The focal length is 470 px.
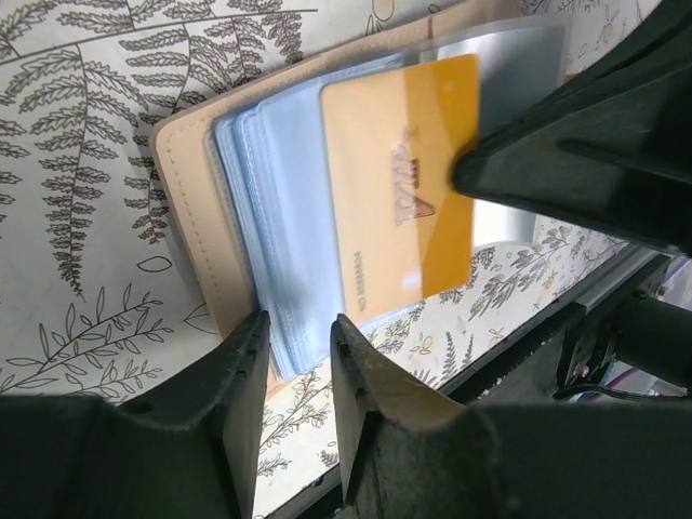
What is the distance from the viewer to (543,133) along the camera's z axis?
155 mm

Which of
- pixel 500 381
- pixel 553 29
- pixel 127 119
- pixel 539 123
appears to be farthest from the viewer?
pixel 500 381

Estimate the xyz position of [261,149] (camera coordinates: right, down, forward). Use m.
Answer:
(-0.023, -0.029, 0.121)

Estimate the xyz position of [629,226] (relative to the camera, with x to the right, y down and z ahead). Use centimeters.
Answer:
(9.6, -1.1, 16.7)

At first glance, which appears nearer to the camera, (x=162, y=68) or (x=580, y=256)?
(x=162, y=68)

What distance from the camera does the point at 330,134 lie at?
134 millimetres

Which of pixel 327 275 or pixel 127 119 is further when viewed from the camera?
pixel 327 275

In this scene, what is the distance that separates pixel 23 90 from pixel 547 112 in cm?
14.7

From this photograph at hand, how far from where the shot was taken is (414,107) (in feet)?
0.485

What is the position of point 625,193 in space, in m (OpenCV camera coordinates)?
(0.095, -0.023, 0.167)

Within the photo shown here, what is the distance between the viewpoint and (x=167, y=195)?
0.114m

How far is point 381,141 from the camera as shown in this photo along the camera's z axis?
0.145 m

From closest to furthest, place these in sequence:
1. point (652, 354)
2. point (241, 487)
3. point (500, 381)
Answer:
1. point (241, 487)
2. point (500, 381)
3. point (652, 354)

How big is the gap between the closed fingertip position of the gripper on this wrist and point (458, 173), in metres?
0.075

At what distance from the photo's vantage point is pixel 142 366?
12.8 cm

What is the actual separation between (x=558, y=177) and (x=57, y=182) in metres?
0.150

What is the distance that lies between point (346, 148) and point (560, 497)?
11.9cm

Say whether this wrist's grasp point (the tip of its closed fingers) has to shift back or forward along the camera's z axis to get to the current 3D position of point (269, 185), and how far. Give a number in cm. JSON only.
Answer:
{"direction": "back", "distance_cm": 2.2}

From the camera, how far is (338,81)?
5.20 inches

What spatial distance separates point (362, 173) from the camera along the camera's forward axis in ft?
0.477

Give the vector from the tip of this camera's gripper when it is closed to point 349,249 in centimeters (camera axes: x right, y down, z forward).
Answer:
(1.7, -2.4, 0.4)

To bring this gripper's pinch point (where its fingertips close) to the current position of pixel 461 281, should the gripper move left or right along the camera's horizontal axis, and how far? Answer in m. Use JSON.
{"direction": "right", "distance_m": 0.061}

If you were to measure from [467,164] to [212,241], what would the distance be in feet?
0.292

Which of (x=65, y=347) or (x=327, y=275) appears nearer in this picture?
(x=65, y=347)

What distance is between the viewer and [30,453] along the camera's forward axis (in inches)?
1.17

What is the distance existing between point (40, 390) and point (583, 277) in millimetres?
358

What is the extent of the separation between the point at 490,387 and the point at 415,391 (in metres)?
0.244
